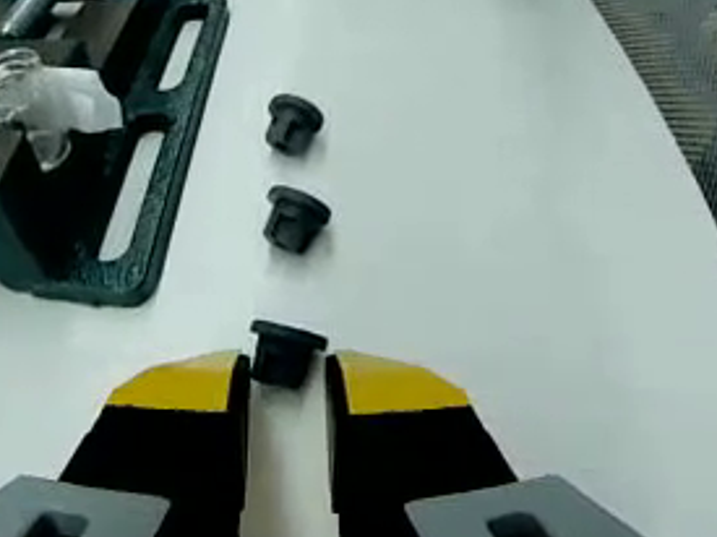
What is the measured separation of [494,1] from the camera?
244 millimetres

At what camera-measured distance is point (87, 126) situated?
5.33 inches

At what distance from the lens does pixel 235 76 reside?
0.199 meters

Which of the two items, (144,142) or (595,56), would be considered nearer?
(144,142)

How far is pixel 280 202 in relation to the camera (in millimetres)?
155

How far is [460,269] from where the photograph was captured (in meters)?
0.160

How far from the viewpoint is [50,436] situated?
0.121 metres

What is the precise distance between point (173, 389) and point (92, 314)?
0.059 m

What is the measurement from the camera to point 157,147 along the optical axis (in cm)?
17.5

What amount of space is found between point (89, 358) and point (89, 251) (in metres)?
0.033

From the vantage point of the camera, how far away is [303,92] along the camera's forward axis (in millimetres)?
197

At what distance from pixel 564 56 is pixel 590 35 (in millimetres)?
29

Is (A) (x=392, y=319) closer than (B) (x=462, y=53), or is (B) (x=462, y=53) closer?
(A) (x=392, y=319)

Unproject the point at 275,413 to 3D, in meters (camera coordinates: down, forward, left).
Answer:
(0.037, 0.133, 0.019)

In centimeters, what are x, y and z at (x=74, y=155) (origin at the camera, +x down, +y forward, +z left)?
(-3.0, 14.0, 8.1)

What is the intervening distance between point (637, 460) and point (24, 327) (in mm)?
170

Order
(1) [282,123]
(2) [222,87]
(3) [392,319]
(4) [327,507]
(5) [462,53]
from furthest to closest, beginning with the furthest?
(5) [462,53], (2) [222,87], (1) [282,123], (3) [392,319], (4) [327,507]

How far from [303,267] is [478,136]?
81 mm

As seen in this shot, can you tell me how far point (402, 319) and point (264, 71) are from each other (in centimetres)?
11.4

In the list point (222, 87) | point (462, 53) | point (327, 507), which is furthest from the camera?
point (462, 53)

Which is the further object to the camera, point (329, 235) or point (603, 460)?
point (329, 235)

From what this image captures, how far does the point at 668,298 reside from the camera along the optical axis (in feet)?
0.518

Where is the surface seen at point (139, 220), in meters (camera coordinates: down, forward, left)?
(-0.013, 0.154, 0.064)
